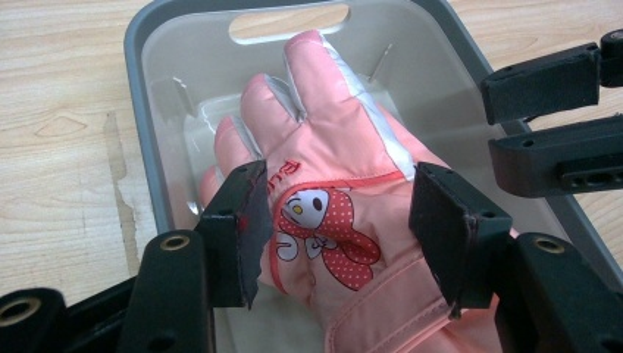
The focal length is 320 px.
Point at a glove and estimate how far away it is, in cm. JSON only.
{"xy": [343, 259], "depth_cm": 11.0}
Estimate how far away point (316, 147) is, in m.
0.12
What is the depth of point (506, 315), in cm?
6.7
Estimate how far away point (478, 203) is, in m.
0.07
